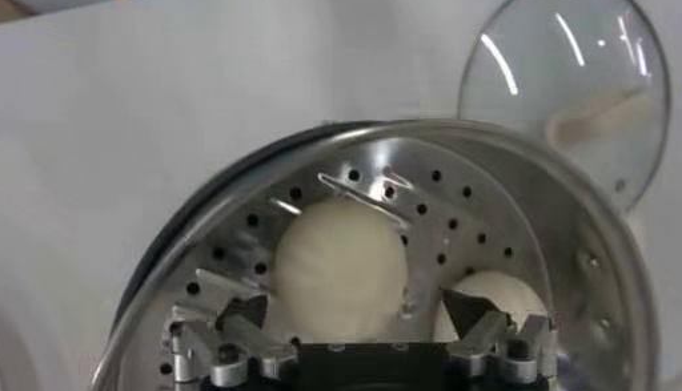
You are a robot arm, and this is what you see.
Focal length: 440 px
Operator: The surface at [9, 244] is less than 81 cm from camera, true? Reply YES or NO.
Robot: YES.
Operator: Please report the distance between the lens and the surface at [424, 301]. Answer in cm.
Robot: I'd estimate 28.5 cm.
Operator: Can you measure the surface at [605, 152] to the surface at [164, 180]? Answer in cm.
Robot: They're about 47.7 cm apart.
